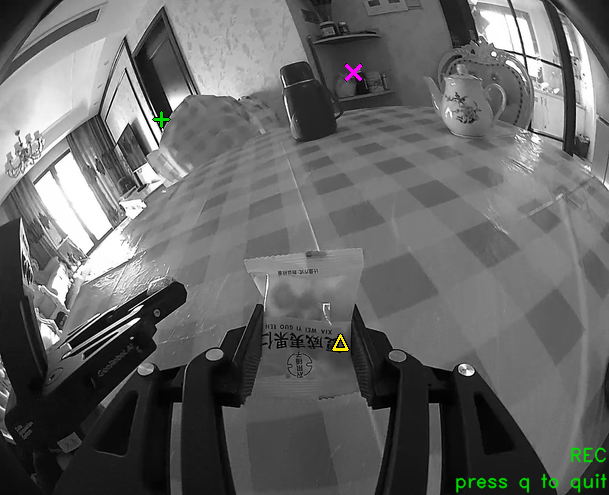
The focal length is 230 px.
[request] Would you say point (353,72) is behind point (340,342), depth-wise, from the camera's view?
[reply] Yes.
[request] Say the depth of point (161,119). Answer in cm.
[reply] 189.4 centimeters.
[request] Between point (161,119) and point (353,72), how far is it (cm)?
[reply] 209.3 centimeters.
